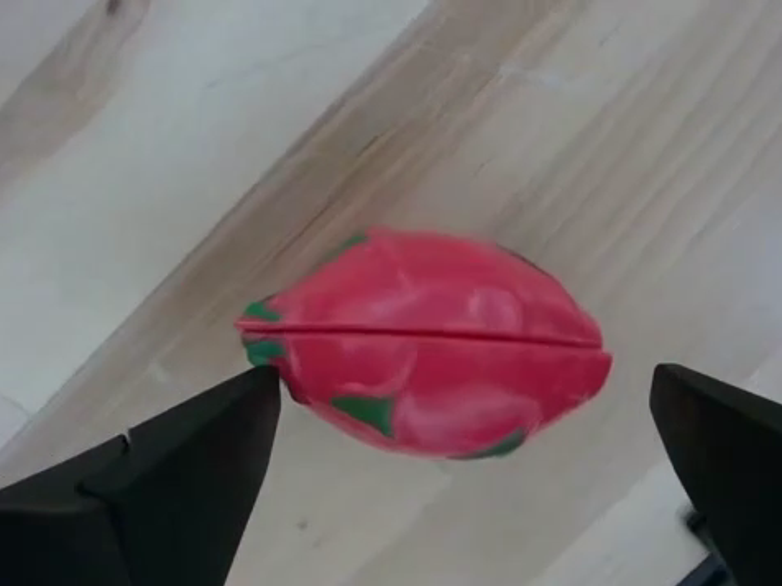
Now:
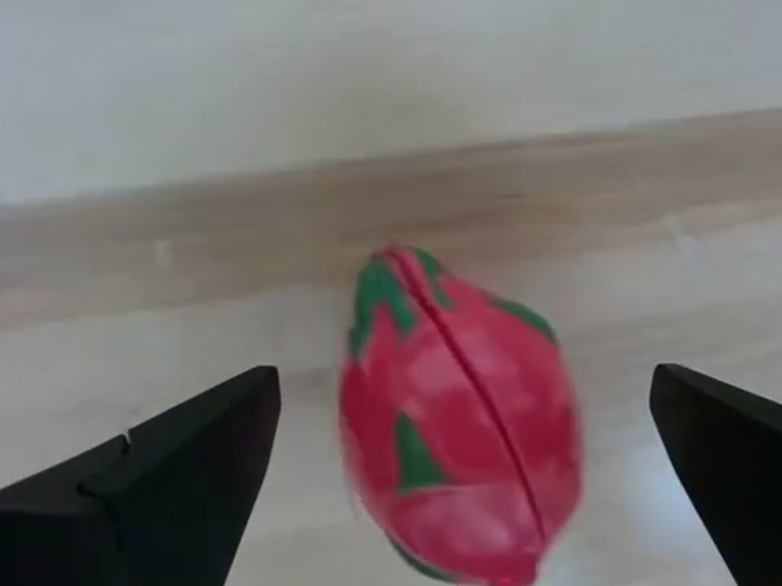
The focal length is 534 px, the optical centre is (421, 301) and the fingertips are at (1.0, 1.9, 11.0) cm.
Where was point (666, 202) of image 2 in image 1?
[491, 58]
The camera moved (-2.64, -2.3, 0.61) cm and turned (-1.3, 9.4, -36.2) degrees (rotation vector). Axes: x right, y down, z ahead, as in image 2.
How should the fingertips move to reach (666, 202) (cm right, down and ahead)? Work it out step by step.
In image 1: (491, 58)
Lens distortion: small
Without the rotation = (491, 58) rotated by (1.3, -9.4, 36.2) degrees = (540, 112)
Shift in x = 540 - 666 = -126 px
Pixels from centre = 540 - 421 = 119 px
Depth = (focal length * move right - pixels from centre * move ahead) / shift = (534 * (-2.64) - 119 * 0.61) / (-126) = (-1409.76 - 72.59) / (-126) = -1482.35 / (-126) = 11.8 cm
Right of the camera = (x - centre x) * depth / focal length = (666 - 421) * 11.8 / 534 = 5.4 cm
Down from the camera = (y - centre y) * depth / focal length = (202 - 301) * 11.8 / 534 = -2.2 cm
From the fingertips = (right, down, depth) - fingertips = (5.4, -2.2, 11.8) - (1.0, 1.9, 11.0) = (4.4, -4.1, 0.8) cm
Between the fingers? no
